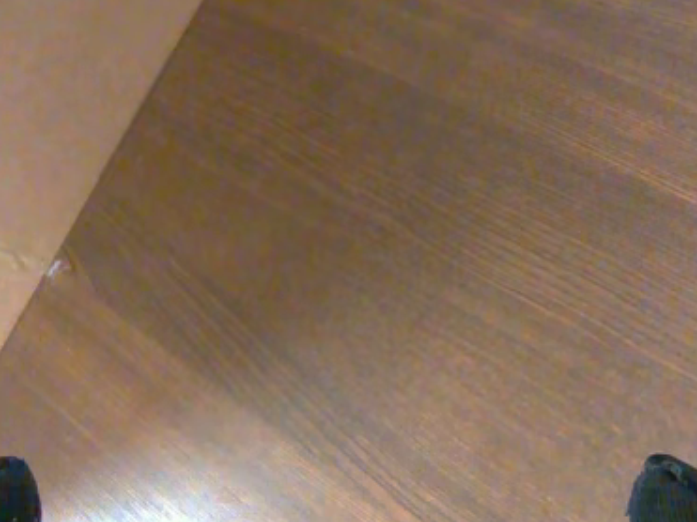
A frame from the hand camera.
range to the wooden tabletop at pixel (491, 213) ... 428 mm
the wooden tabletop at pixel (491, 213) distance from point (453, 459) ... 169 mm
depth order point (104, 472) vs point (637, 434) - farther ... point (104, 472)
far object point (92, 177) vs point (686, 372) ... point (92, 177)
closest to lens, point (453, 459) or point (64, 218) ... point (453, 459)
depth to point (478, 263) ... 423 mm
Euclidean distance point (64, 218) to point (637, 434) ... 479 mm
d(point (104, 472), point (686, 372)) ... 429 mm
